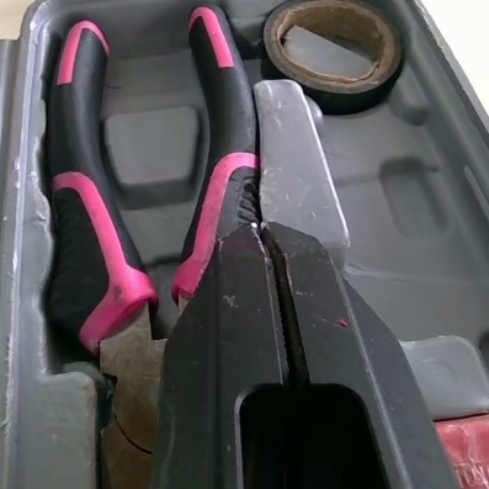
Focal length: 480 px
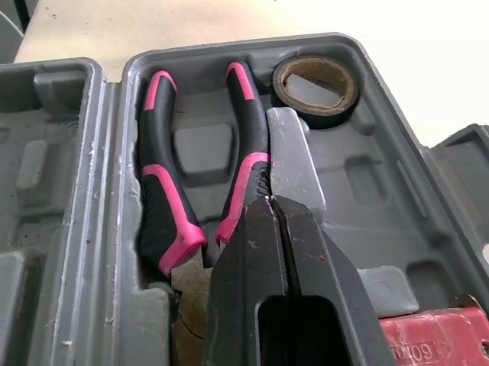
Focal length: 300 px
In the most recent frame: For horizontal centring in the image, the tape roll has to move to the left.
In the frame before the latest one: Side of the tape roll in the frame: right.
